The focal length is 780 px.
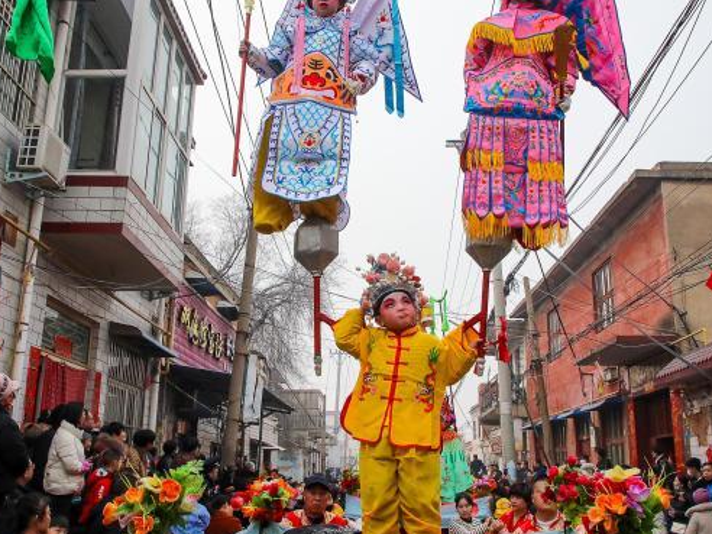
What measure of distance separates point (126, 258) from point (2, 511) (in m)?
7.21

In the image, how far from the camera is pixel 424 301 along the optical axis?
17.6 ft

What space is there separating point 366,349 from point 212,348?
16669 mm

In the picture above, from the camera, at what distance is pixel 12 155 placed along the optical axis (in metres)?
9.74

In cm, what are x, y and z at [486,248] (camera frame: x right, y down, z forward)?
(85, -12, 503)

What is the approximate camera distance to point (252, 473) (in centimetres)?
1022

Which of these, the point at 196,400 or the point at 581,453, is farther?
the point at 581,453

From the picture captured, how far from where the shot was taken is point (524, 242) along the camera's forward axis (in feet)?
16.5

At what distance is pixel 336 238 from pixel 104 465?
2.72 meters

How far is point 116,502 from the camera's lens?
4781 millimetres

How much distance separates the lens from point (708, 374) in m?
14.4

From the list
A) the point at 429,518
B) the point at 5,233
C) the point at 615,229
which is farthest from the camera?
the point at 615,229

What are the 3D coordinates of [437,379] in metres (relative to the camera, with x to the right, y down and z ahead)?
(0.52, 0.72, 5.01)

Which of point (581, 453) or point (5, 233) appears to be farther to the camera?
point (581, 453)

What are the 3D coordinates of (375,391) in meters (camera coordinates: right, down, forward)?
(0.12, 0.78, 4.94)

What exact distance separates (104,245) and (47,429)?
461 cm

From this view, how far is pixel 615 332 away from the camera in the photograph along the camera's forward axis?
19464 mm

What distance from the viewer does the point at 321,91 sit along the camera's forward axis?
551 cm

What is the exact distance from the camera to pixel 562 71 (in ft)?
17.1

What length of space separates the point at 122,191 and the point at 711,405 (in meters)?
11.4

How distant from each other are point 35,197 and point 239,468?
4693 mm

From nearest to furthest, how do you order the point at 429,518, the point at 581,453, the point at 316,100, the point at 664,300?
the point at 429,518
the point at 316,100
the point at 664,300
the point at 581,453

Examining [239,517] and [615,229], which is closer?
[239,517]
